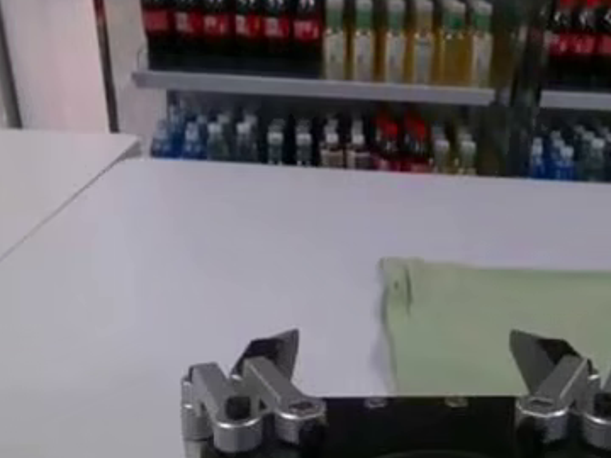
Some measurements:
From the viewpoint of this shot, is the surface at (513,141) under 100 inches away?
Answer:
Yes.
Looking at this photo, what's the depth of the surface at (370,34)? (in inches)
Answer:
53.0 inches.
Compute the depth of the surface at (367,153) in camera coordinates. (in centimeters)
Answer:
144.7 centimeters.
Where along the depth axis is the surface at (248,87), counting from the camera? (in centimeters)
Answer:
138.5 centimeters.
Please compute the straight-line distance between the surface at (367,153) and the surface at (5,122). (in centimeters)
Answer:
149.7 centimeters.
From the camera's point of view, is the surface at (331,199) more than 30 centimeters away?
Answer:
Yes.
